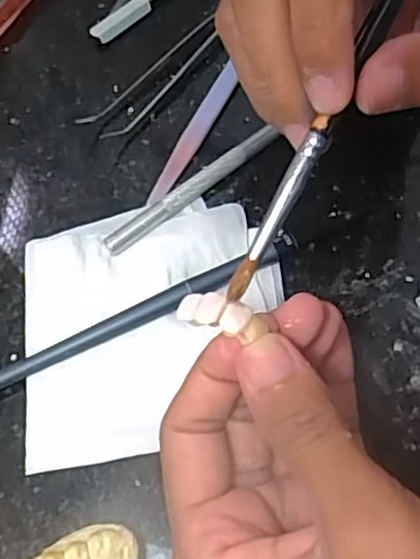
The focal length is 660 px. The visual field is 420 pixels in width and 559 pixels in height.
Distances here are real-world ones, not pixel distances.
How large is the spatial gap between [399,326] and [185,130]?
0.123 m

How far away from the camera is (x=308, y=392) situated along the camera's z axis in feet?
0.583

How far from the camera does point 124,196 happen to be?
0.278 m

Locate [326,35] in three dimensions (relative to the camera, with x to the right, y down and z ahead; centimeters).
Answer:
(2.9, -6.1, 15.7)

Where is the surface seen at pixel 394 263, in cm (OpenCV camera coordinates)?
(7.4, -0.6, 25.9)

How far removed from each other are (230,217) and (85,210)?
0.198ft

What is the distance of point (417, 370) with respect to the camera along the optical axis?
243mm

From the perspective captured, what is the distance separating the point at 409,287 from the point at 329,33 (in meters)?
0.128

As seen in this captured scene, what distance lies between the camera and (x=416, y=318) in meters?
0.250

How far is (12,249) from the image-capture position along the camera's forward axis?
27.0cm

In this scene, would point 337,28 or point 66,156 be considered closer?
point 337,28

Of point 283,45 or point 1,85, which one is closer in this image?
point 283,45

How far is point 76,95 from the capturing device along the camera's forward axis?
0.988ft

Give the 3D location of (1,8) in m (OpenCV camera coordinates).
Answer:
(-0.100, -0.130, 0.312)

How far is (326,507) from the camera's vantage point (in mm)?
160

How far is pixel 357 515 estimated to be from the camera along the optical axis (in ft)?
0.512

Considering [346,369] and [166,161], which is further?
[166,161]

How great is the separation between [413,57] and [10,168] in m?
0.182

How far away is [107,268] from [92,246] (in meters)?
0.011

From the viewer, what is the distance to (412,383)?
0.241 m

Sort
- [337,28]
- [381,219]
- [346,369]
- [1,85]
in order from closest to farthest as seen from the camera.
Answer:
[337,28]
[346,369]
[381,219]
[1,85]

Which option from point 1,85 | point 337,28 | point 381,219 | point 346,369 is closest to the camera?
point 337,28
